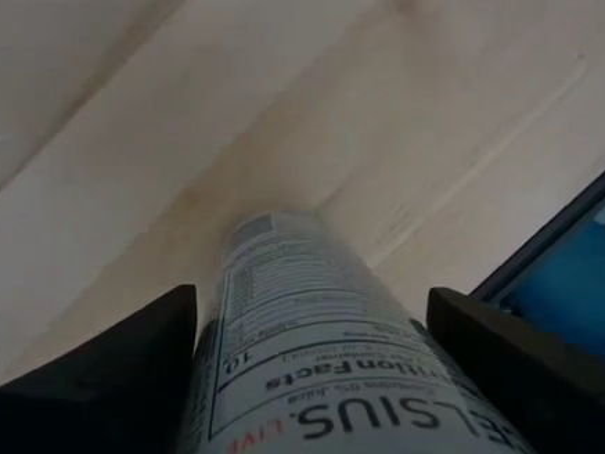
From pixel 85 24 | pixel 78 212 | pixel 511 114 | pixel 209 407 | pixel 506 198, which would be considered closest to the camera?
pixel 209 407

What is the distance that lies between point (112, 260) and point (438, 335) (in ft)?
0.42

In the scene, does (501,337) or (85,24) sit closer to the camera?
(501,337)

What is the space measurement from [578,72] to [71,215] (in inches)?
8.98

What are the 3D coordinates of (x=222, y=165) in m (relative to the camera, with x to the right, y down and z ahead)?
(-0.031, -0.024, 0.173)

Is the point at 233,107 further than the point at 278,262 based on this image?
Yes

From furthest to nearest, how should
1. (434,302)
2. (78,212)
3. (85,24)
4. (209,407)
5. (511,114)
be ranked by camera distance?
(511,114) → (78,212) → (85,24) → (434,302) → (209,407)

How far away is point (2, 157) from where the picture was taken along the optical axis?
145 millimetres

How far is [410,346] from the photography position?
76 mm

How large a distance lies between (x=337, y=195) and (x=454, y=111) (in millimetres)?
63

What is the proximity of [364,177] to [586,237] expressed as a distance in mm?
147

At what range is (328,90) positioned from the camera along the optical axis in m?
0.17

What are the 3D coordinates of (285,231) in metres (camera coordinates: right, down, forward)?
(-0.006, 0.002, 0.150)

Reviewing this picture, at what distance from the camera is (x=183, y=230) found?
178 millimetres

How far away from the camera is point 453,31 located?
18.2 cm

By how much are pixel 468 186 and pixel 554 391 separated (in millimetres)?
160

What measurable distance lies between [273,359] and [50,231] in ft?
0.42

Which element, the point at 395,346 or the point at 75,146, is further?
the point at 75,146

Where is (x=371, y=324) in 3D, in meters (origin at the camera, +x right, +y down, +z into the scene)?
(0.012, 0.017, 0.079)

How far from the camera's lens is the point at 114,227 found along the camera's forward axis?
168 mm

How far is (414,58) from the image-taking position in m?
0.18

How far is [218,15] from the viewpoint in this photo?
151 mm

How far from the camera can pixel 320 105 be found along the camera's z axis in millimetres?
176
